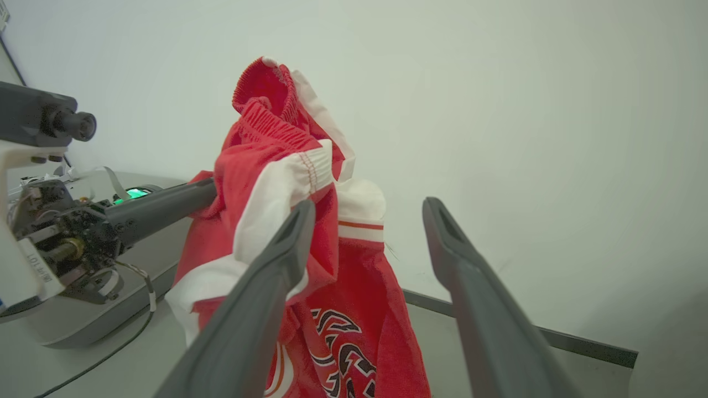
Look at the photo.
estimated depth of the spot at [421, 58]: 15 inches
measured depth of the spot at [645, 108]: 12 inches
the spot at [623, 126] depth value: 13 inches
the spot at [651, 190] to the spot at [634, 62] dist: 6 inches
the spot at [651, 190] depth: 13 inches
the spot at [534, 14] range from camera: 13 inches
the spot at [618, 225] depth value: 15 inches
